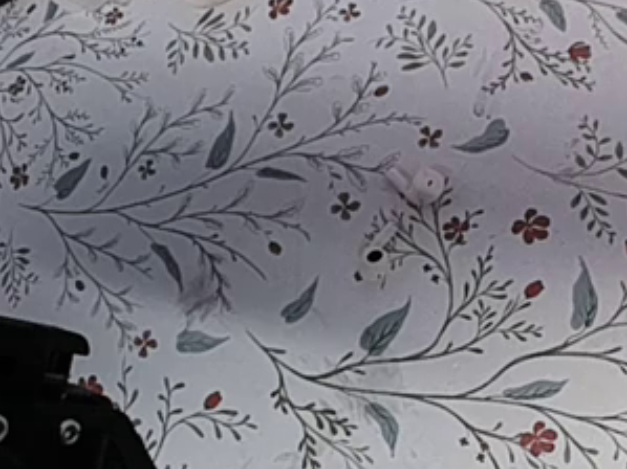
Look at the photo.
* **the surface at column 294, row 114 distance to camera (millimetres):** 386
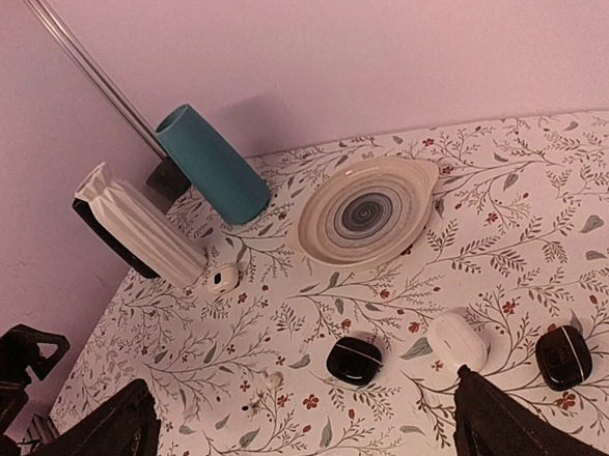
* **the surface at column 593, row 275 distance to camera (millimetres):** 257
